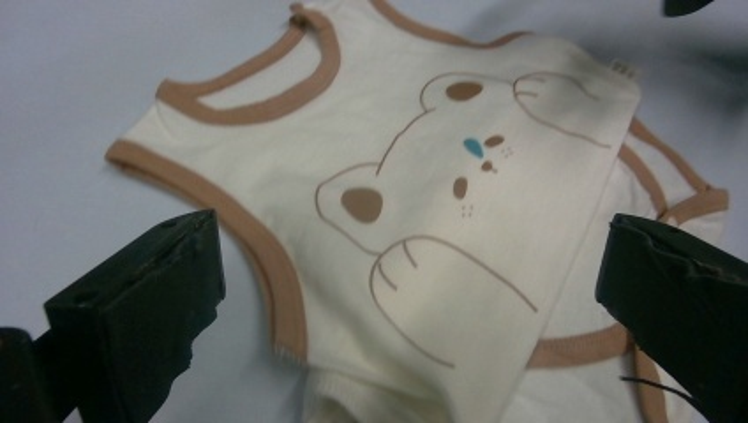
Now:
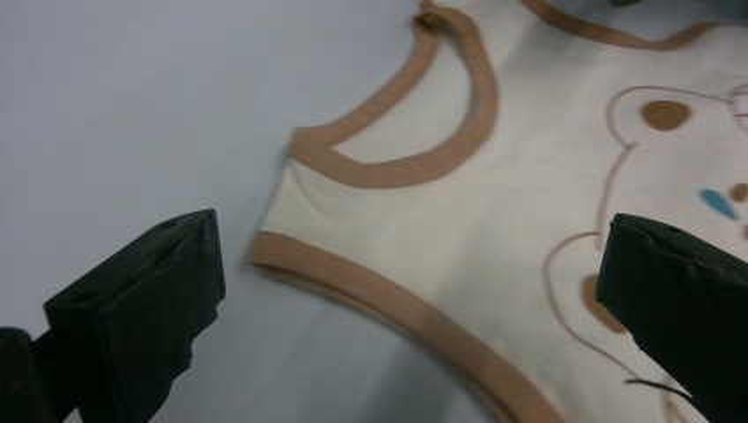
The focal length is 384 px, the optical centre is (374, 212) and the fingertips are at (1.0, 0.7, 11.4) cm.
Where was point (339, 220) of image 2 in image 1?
[184, 142]
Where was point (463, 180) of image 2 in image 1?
[286, 124]
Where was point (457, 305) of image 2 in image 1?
[252, 199]
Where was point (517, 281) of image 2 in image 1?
[301, 187]
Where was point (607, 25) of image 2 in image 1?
[445, 31]
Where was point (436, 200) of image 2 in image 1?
[260, 134]
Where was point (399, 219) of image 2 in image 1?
[229, 144]
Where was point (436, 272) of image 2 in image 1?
[245, 178]
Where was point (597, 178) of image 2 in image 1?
[394, 129]
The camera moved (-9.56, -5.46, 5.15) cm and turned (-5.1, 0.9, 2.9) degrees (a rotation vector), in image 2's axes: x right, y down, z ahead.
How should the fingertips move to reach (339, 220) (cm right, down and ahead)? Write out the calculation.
Match in image 1: (184, 142)
Lens distortion: small
With the camera's turn undone = (184, 142) rotated by (5.1, -0.9, -2.9) degrees = (168, 116)
Disparity in x = 168 - 339 = -171 px
Pixels from centre = 168 - 374 = -206 px
Depth = (focal length * move right - pixels from centre * move ahead) / disparity = (384 * (-9.56) - (-206) * 5.15) / (-171) = (-3671.04 - (-1060.9)) / (-171) = -2610.14 / (-171) = 15.3 cm
Right of the camera = (x - centre x) * depth / focal length = (339 - 374) * 15.3 / 384 = -1.4 cm
Down from the camera = (y - centre y) * depth / focal length = (220 - 212) * 15.3 / 384 = 0.3 cm
From the fingertips = (right, down, depth) - fingertips = (-1.4, 0.3, 15.3) - (1.0, 0.7, 11.4) = (-2.4, -0.4, 3.9) cm
Between the fingers? no
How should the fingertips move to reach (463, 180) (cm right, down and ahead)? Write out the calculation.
Match in image 1: (286, 124)
Lens distortion: small
With the camera's turn undone = (286, 124) rotated by (5.1, -0.9, -2.9) degrees = (272, 92)
Disparity in x = 272 - 463 = -191 px
Pixels from centre = 272 - 374 = -102 px
Depth = (focal length * move right - pixels from centre * move ahead) / disparity = (384 * (-9.56) - (-102) * 5.15) / (-191) = (-3671.04 - (-525.3)) / (-191) = -3145.74 / (-191) = 16.5 cm
Right of the camera = (x - centre x) * depth / focal length = (463 - 374) * 16.5 / 384 = 3.8 cm
Down from the camera = (y - centre y) * depth / focal length = (180 - 212) * 16.5 / 384 = -1.4 cm
From the fingertips = (right, down, depth) - fingertips = (3.8, -1.4, 16.5) - (1.0, 0.7, 11.4) = (2.8, -2.1, 5.1) cm
Between the fingers? no
